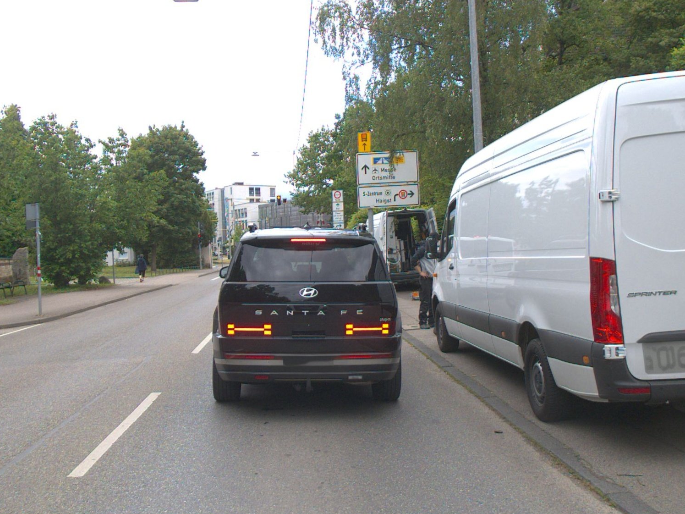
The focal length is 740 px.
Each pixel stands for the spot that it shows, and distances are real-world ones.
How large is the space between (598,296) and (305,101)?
20.2m

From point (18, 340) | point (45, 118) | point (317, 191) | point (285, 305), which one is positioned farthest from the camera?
point (317, 191)

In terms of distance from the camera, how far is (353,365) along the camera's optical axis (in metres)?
6.63

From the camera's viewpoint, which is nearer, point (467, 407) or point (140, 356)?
point (467, 407)

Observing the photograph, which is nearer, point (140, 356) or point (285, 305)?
point (285, 305)

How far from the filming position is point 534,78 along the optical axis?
19.6m

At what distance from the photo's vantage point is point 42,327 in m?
17.6

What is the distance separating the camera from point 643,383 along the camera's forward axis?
16.7 ft

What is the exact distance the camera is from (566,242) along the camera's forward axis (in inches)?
232

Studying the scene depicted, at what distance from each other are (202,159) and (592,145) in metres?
56.8

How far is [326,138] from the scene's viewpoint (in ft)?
210

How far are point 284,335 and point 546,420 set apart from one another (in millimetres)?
2413

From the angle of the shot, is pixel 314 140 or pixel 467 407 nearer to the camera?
pixel 467 407

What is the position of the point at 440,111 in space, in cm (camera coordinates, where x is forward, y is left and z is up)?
(2200, -288, 412)

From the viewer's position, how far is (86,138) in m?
33.2

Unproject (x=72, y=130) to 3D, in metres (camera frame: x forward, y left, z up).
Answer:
(32.30, 11.99, 5.35)

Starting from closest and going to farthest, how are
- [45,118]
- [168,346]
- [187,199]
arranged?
1. [168,346]
2. [45,118]
3. [187,199]

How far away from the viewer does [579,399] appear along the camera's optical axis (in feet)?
20.7

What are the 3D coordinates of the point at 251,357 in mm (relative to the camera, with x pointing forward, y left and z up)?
(6645, 816, -866)

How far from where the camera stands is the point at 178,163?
5927cm

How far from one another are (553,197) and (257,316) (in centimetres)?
276

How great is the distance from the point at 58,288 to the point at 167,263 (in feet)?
131

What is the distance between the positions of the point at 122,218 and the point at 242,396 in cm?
3019
